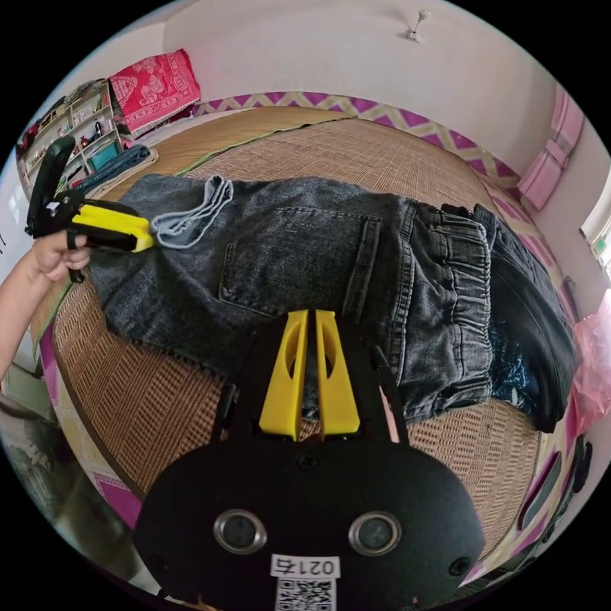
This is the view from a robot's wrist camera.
camera-to-point (x=444, y=381) distance (inches): 6
farthest of point (x=441, y=214) and point (x=453, y=374): point (x=441, y=214)
point (x=425, y=223) depth from viewpoint (inches): 9
point (x=468, y=427) z-depth (inches): 7
point (x=183, y=367) camera depth (inches): 8
point (x=444, y=381) to point (x=441, y=214) straight line (inches): 9
point (x=438, y=446) camera range (inches): 7
